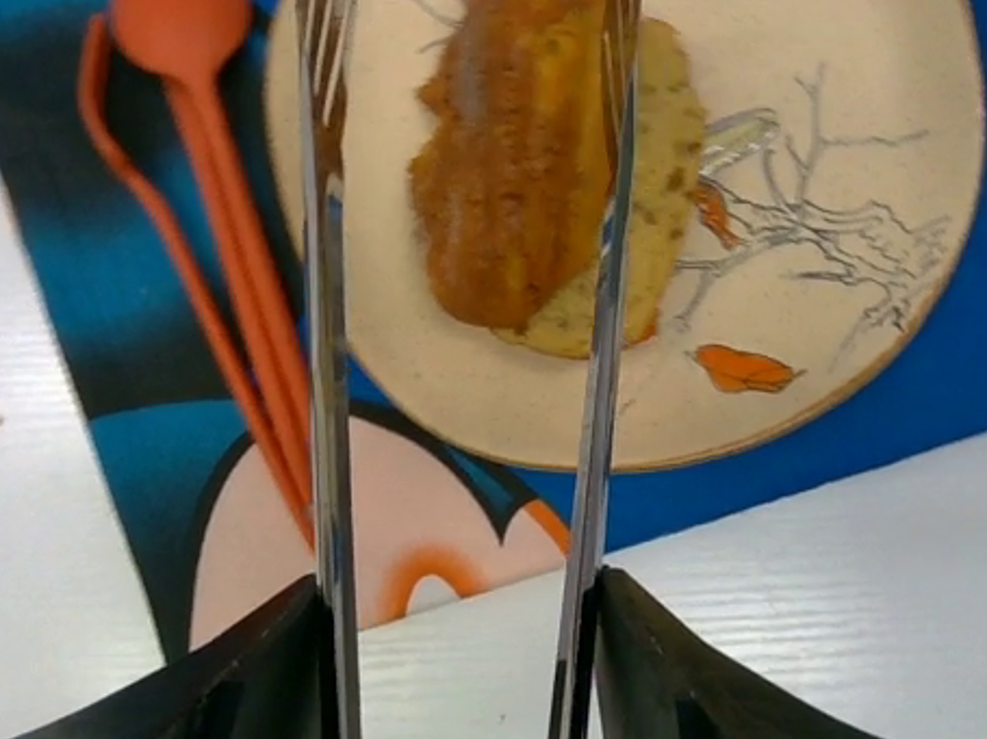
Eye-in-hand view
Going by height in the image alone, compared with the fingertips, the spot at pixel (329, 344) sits higher.
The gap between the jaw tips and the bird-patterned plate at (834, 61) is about 197 millimetres.
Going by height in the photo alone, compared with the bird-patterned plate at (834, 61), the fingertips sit lower.
